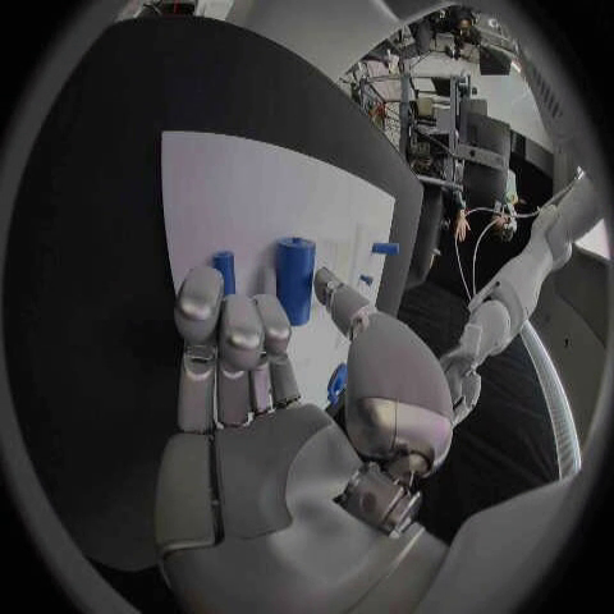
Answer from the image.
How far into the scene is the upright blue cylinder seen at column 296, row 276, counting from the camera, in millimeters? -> Depth: 132 mm.
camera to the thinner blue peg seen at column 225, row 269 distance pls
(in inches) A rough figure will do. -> 4 in from the camera.
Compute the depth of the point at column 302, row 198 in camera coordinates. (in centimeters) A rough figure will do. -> 15 cm from the camera.
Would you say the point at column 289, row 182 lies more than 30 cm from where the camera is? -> No.
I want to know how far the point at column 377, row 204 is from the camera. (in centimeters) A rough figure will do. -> The point at column 377, row 204 sits about 25 cm away.
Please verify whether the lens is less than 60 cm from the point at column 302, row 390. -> Yes.
